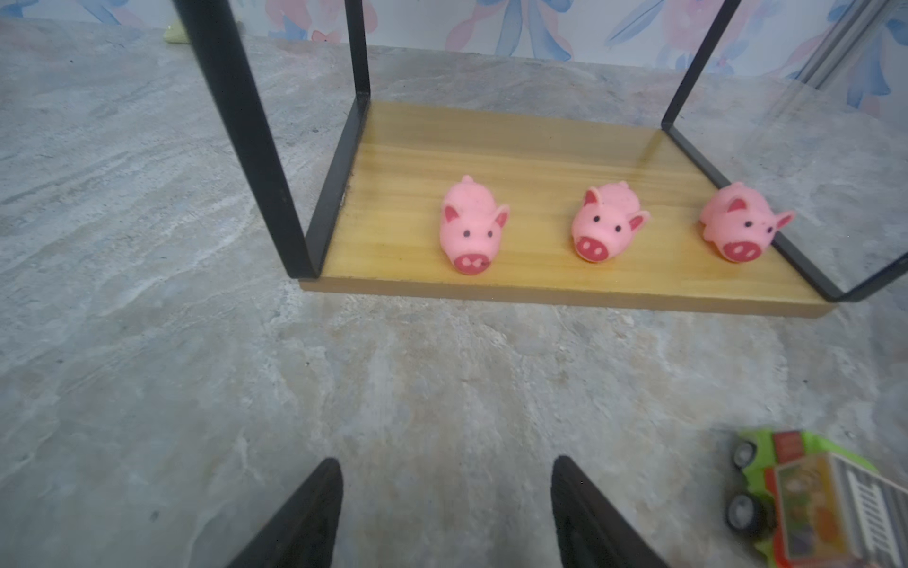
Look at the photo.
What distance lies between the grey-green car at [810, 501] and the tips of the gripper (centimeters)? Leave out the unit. 11.0
